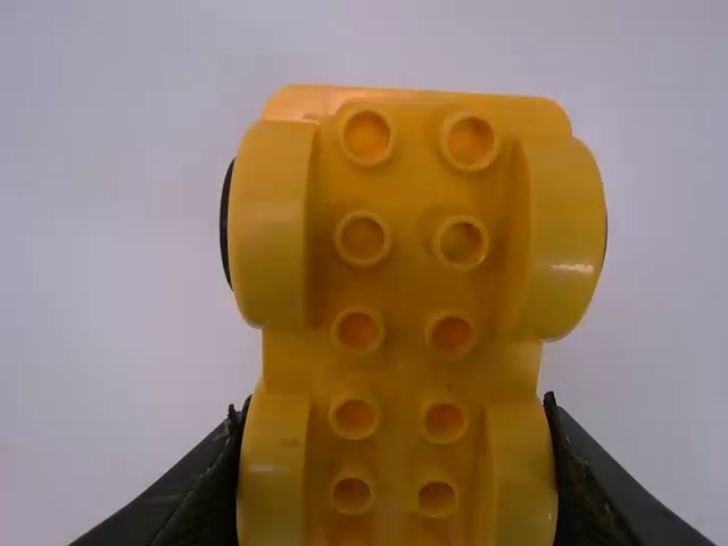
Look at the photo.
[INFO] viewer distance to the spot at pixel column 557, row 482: 8 cm.
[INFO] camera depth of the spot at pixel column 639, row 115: 18 cm.
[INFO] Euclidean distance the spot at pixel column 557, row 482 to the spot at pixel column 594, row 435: 14 cm.
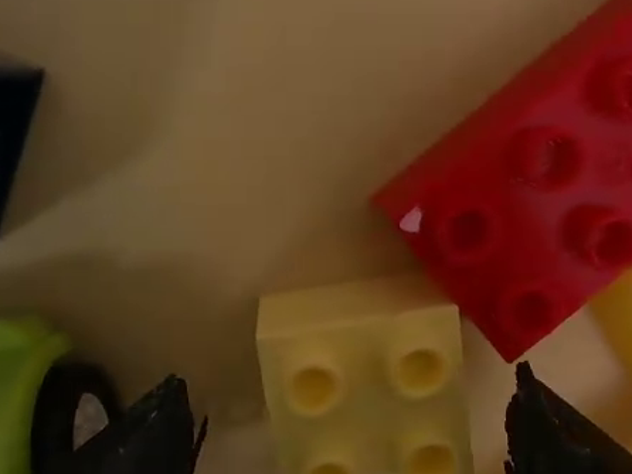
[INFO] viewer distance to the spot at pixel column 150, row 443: 8 cm.
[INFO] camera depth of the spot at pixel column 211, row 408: 11 cm.
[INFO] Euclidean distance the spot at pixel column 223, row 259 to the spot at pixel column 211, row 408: 3 cm.
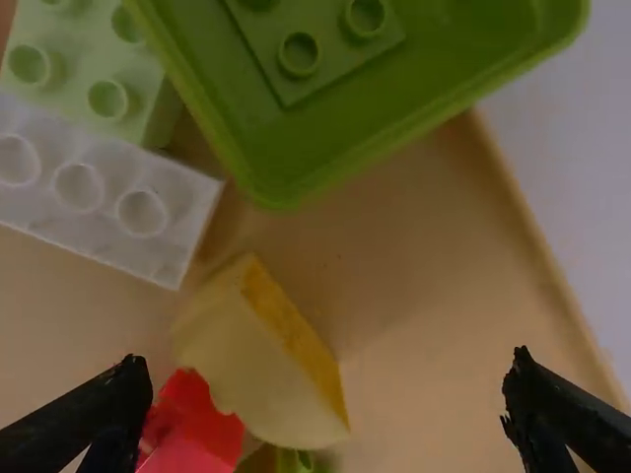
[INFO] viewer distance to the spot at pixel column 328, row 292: 12 cm.
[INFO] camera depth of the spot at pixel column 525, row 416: 9 cm.
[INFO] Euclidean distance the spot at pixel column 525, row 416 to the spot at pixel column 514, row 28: 8 cm.
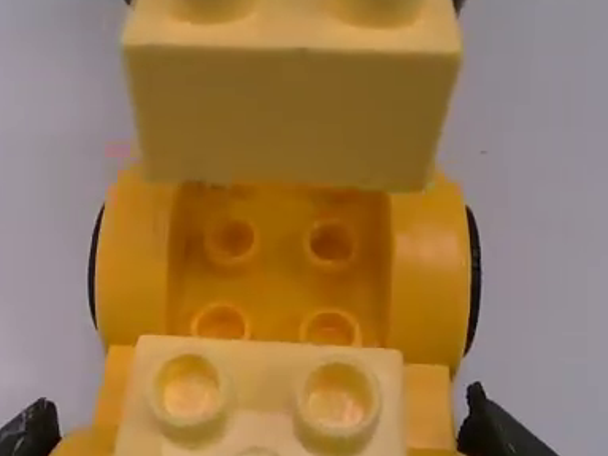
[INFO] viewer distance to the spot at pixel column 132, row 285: 9 cm.
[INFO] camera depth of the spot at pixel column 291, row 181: 7 cm.
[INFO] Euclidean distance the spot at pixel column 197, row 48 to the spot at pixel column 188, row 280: 5 cm.
